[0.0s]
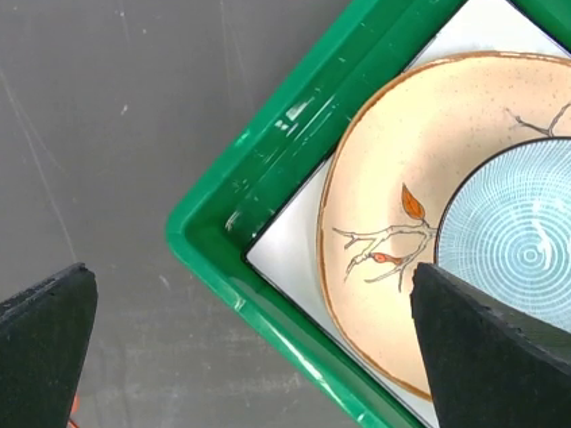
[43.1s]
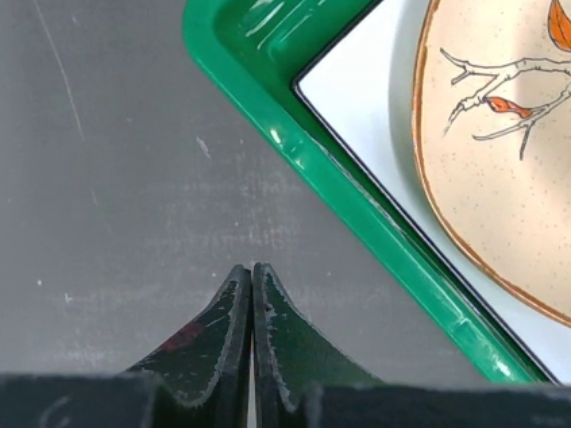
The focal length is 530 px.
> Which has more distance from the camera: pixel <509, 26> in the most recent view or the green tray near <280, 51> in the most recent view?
green tray near <280, 51> in the most recent view
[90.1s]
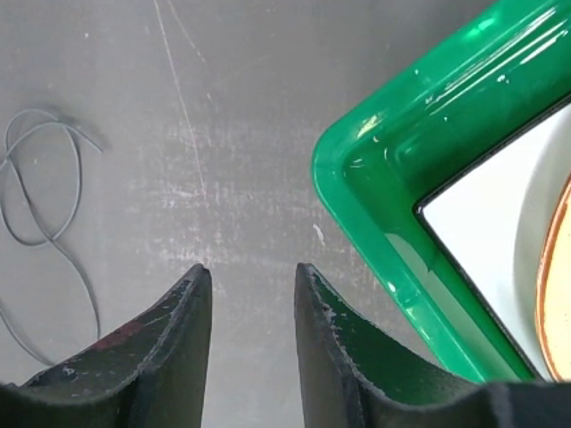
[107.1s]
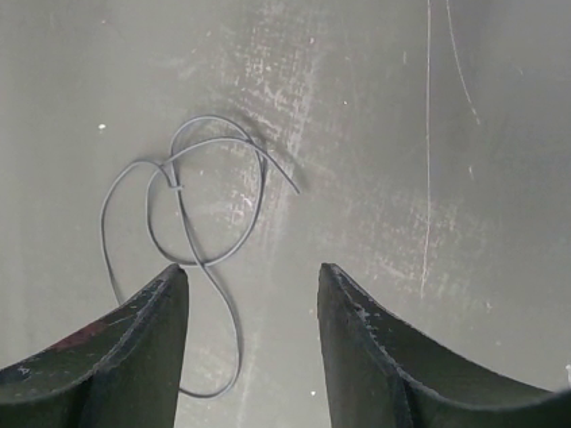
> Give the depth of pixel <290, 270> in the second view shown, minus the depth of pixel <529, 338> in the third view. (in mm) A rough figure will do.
37
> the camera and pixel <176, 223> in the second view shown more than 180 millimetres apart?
yes
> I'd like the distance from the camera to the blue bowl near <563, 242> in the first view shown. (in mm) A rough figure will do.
261
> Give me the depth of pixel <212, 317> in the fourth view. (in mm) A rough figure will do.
272
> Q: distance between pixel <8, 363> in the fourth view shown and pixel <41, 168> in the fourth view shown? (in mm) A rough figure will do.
167
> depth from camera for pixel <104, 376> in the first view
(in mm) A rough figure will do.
356
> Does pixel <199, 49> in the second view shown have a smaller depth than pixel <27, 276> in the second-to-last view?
yes
